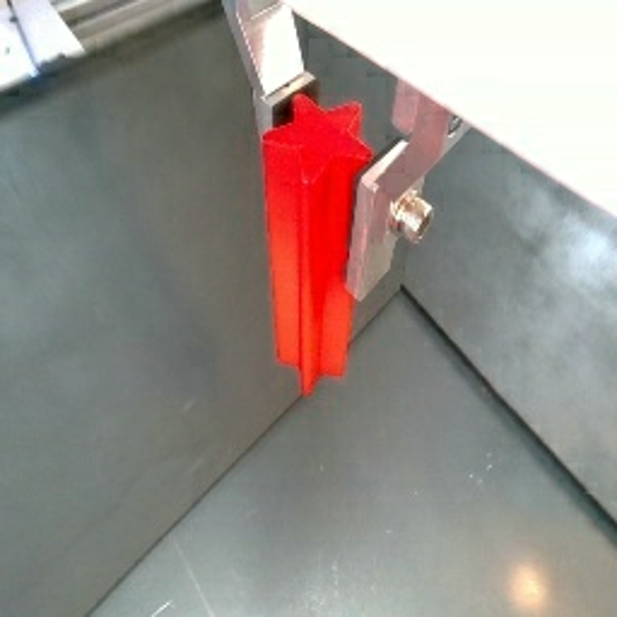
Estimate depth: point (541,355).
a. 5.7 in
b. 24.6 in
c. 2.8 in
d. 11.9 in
d.
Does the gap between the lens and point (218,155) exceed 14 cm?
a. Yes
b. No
a.
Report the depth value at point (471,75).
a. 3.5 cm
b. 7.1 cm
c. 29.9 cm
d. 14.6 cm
b.
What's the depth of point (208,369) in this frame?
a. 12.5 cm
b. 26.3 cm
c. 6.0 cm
b.
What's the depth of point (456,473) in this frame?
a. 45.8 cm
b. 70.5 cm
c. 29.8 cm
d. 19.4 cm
c.
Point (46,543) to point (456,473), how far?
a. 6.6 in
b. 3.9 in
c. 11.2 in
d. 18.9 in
c.
